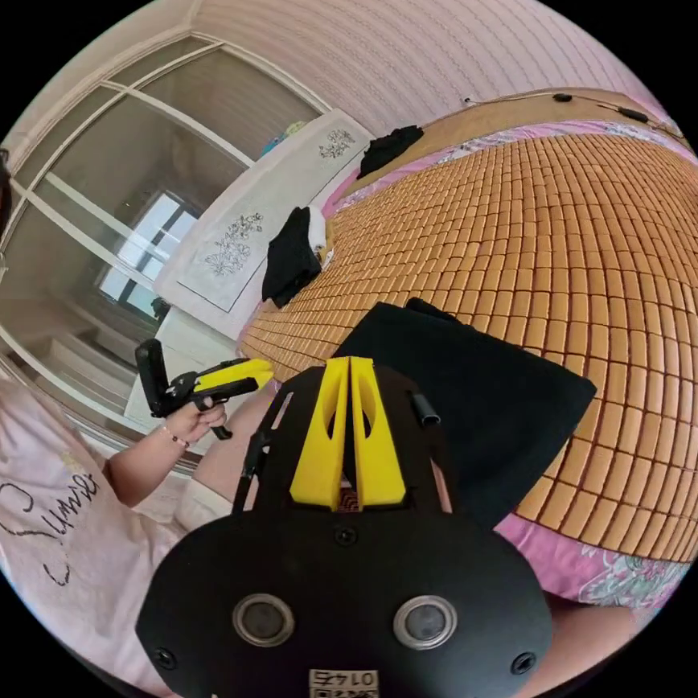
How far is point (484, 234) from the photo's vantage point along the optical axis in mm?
341

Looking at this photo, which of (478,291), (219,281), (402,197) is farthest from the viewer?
(219,281)

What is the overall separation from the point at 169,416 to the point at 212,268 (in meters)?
1.100

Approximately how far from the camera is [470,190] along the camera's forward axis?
1.399 feet

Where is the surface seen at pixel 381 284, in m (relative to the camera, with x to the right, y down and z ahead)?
(0.071, -0.141, 0.478)

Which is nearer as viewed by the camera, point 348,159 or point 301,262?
point 301,262

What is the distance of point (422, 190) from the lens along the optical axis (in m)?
0.596

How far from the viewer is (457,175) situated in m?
0.505

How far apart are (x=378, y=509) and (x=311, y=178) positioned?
68.06 inches

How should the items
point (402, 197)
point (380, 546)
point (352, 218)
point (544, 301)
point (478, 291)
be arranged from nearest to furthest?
point (380, 546), point (544, 301), point (478, 291), point (402, 197), point (352, 218)

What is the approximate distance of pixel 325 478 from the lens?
0.199 feet

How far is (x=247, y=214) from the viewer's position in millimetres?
1121

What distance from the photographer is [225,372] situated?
0.289m

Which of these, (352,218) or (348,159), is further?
(348,159)

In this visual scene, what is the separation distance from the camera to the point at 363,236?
68.6 centimetres

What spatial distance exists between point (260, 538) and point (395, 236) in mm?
625

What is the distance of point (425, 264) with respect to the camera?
1.340 ft

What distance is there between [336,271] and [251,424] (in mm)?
508

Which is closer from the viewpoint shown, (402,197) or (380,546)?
(380,546)

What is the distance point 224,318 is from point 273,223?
2.068ft

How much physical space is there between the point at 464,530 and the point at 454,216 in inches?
21.61

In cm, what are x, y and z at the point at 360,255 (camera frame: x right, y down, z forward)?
(3.4, -27.4, 63.2)

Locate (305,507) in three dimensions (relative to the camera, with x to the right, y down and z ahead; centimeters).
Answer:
(-1.2, 4.5, 5.4)
